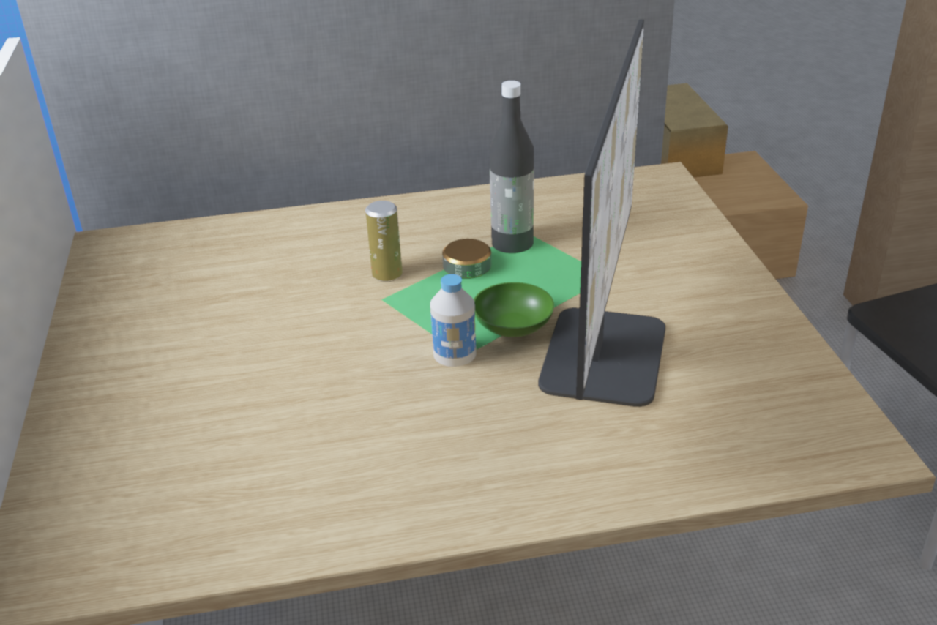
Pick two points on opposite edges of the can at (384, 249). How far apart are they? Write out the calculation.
True span ≈ 14.0 cm
Endpoints: (380, 200), (388, 281)
Apparent span = √((388 - 380)² + (281 - 200)²) = 81 px
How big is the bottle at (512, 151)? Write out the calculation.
True span ≈ 30.6 cm
Endpoints: (512, 80), (512, 252)
Apparent span = 252 - 80 = 172 px
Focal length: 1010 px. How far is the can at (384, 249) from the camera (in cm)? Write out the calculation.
Distance from the camera = focal length · true span / apparent span = 1010 · 14.0 / 81 = 174.6 cm
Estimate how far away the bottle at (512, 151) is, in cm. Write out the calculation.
Distance from the camera = focal length · true span / apparent span = 1010 · 30.6 / 172 = 179.7 cm
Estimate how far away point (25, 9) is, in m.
1.808
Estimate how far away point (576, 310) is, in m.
1.632
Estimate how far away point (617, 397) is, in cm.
145.0
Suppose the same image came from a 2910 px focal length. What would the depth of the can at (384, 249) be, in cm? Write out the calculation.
Distance from the camera = focal length · true span / apparent span = 2910 · 14.0 / 81 = 503.0 cm
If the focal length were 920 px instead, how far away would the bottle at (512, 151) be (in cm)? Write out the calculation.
Distance from the camera = focal length · true span / apparent span = 920 · 30.6 / 172 = 163.7 cm
